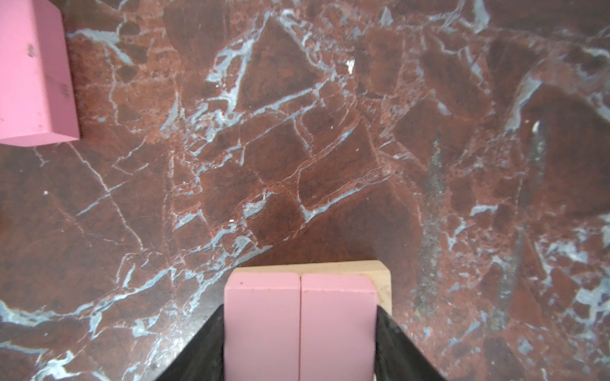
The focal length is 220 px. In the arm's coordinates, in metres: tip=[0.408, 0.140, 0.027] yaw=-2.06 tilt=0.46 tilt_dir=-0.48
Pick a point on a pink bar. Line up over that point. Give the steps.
Pink bar: pixel (261, 295)
Where the gripper would land: (295, 314)
Offset right in the picture ≈ -0.013 m
Offset up in the picture ≈ 0.014 m
Picture right, in the arm's axes = (cos(yaw), sin(yaw)) = (cos(-2.06), sin(-2.06)) = (-0.470, -0.883)
Picture up, in the arm's axes = (-sin(yaw), cos(yaw)) = (0.883, -0.470)
Move = offset right * picture right + offset up * picture up = -0.013 * (-0.470, -0.883) + 0.014 * (0.883, -0.470) = (0.018, 0.005) m
Target = tip + move = (0.408, 0.140) + (0.018, 0.005) = (0.426, 0.145) m
Length of the move = sqrt(0.018^2 + 0.005^2) = 0.019 m
Already lined up (within 0.02 m)? 0.019 < 0.02, so yes
